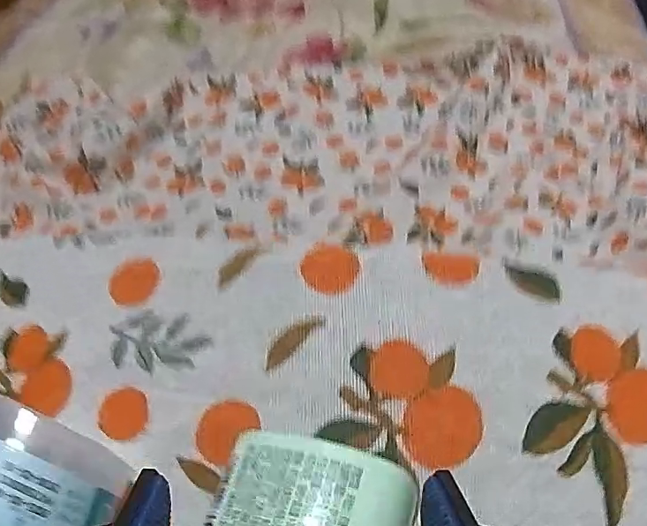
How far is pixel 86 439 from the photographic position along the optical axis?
0.122 metres

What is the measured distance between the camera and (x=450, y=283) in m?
0.183

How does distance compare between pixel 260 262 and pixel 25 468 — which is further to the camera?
pixel 260 262

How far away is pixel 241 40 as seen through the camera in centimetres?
80.3

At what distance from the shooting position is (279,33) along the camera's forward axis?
0.803 metres

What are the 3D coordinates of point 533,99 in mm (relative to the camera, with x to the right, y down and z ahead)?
(268, -217, 642)

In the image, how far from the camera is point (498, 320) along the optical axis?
0.173 m

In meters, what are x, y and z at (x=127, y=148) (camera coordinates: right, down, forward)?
(-0.240, -0.149, 0.640)

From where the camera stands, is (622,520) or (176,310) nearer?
(622,520)

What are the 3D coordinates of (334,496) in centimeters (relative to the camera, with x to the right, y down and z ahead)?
(0.2, 4.6, 10.1)

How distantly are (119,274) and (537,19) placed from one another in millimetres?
828

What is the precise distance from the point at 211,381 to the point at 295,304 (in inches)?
1.51

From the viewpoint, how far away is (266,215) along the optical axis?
0.560 m

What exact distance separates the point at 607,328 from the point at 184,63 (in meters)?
0.758

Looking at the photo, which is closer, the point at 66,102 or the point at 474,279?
the point at 474,279

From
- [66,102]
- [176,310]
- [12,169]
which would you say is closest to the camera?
[176,310]

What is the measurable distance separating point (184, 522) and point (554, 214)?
1.548 feet

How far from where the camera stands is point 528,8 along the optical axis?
2.638 feet

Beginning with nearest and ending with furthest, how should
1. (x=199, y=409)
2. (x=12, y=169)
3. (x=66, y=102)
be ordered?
(x=199, y=409)
(x=12, y=169)
(x=66, y=102)

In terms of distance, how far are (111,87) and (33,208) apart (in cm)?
26.9

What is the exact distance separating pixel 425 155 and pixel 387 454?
0.481 m

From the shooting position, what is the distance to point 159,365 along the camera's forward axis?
0.176m

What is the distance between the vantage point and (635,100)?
0.635m
